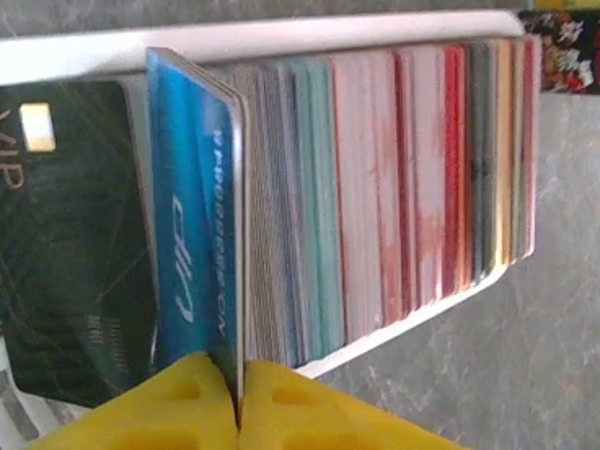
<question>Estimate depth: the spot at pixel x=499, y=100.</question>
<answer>Around 22.2 centimetres.</answer>
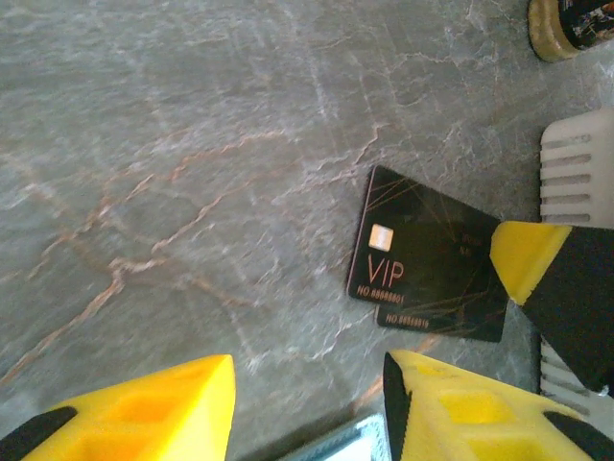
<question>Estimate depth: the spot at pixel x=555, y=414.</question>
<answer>Around 6.1 centimetres.</answer>
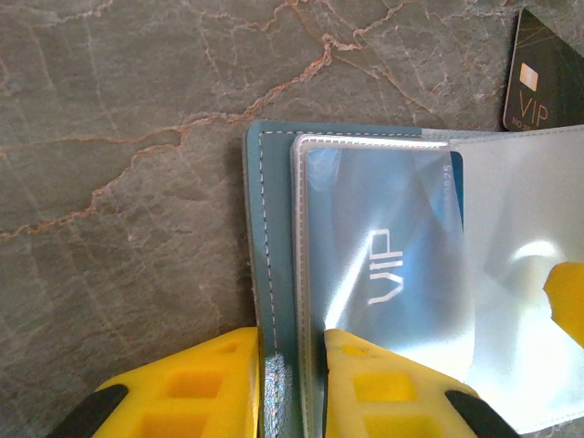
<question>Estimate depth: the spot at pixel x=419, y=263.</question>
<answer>Around 10.4 centimetres.</answer>
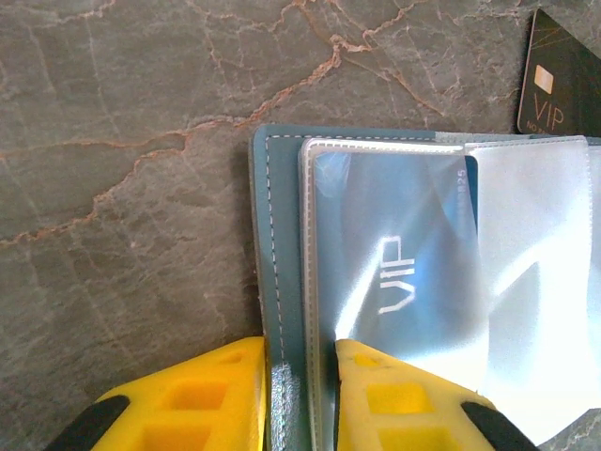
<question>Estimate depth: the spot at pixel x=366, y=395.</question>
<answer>Around 6.6 centimetres.</answer>
